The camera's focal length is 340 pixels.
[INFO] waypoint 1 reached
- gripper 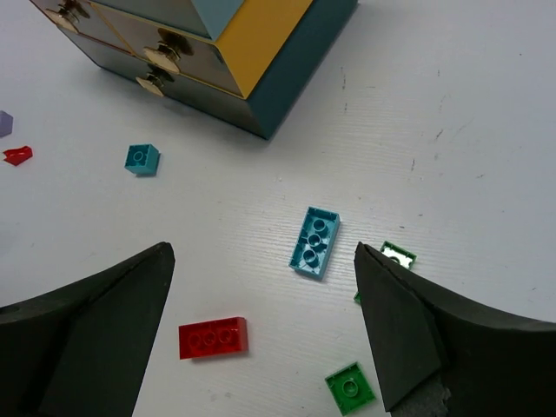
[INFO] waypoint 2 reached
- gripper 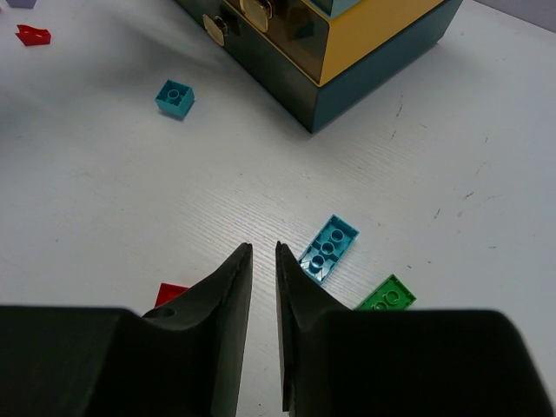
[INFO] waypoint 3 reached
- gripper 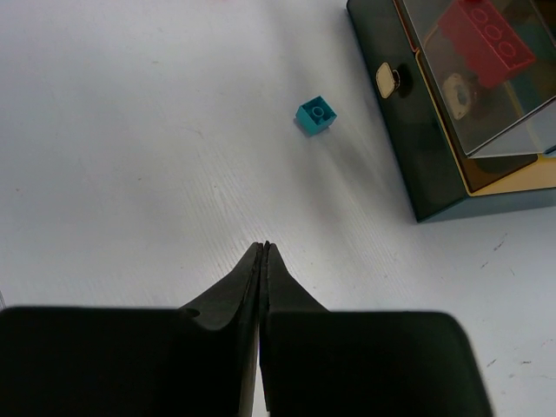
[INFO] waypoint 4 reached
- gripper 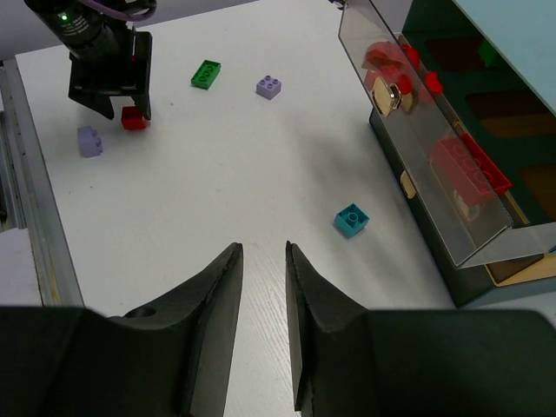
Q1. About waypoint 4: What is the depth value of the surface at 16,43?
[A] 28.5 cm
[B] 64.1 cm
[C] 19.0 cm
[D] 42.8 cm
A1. B

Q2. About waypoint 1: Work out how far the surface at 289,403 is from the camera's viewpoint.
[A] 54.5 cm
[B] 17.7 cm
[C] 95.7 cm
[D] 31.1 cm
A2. D

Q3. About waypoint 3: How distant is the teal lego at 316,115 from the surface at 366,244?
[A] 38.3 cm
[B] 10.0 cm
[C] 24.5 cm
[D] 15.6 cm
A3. D

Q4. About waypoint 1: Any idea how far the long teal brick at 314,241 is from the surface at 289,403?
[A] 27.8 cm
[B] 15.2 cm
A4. B

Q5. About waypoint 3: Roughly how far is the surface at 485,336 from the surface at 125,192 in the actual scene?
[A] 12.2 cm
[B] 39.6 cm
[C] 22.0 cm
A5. B

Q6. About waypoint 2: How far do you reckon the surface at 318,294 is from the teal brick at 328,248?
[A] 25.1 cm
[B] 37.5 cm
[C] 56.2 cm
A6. A

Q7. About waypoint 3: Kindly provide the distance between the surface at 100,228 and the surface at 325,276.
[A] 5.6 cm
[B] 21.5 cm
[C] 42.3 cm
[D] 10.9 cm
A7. B

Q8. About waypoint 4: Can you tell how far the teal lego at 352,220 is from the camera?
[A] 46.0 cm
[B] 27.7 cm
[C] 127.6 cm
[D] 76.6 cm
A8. A

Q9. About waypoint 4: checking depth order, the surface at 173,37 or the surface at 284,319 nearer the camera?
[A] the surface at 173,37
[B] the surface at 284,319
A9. B

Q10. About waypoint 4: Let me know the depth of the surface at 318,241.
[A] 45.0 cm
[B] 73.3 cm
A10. A

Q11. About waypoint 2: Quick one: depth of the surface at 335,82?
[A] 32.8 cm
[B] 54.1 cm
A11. A

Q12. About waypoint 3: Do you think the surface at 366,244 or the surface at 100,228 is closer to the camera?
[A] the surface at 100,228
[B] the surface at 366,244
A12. A

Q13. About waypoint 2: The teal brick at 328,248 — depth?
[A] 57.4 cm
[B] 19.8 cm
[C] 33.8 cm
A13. C

